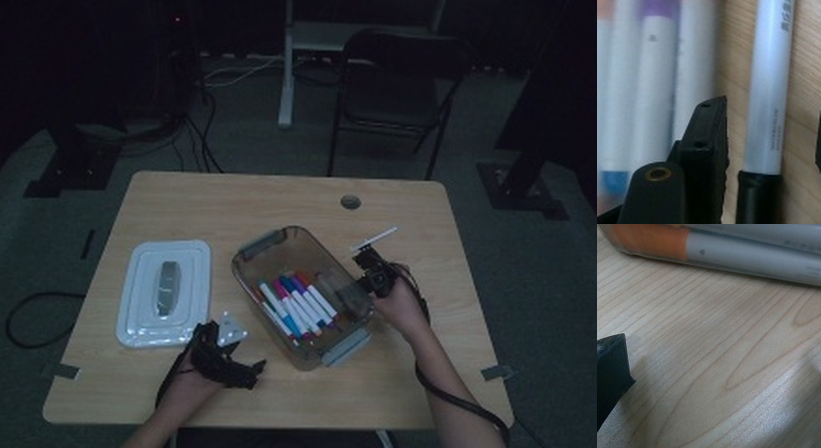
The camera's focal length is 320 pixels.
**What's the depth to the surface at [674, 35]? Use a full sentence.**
The distance from the camera to the surface at [674, 35] is 13.2 centimeters.

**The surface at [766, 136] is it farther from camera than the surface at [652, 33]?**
no

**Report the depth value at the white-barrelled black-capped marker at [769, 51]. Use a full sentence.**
The white-barrelled black-capped marker at [769, 51] appears at a camera distance of 11.6 centimeters.

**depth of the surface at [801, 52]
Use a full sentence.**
The surface at [801, 52] appears at a camera distance of 12.6 centimeters.

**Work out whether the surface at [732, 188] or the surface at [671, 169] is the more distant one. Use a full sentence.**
Comparing the surface at [671, 169] and the surface at [732, 188], the more distant object is the surface at [732, 188].

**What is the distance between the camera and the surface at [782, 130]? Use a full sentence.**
The distance from the camera to the surface at [782, 130] is 11.4 centimeters.

